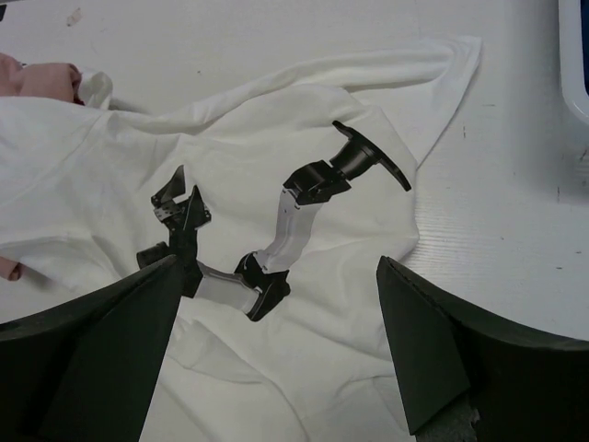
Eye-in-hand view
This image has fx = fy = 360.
Could you check which is nearer to the camera, point (384, 130) or point (574, 284)?
=> point (574, 284)
I need to know if point (153, 192) is closer than 0.3 meters to the camera. (yes/no)
=> no
For this image, determine the depth of point (452, 207).
=> 0.35 meters
Between point (452, 207) and point (574, 284), how far is it?
=> 0.12 meters
Depth to point (126, 87), please.
=> 0.49 meters
